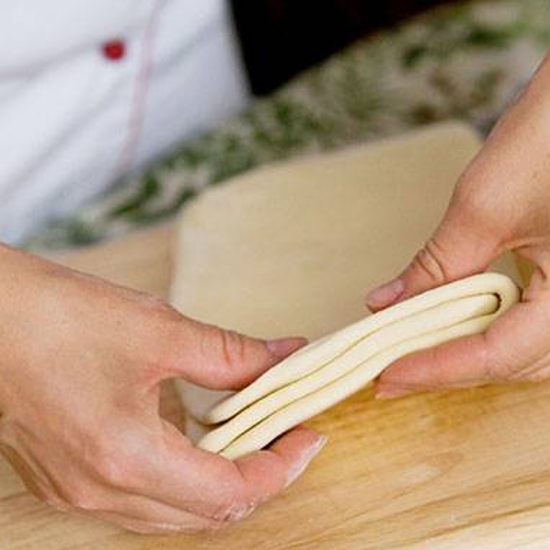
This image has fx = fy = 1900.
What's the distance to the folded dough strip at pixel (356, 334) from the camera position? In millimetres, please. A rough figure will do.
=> Estimated at 801mm.
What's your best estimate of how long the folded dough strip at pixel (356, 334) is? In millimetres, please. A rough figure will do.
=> Probably 140mm.
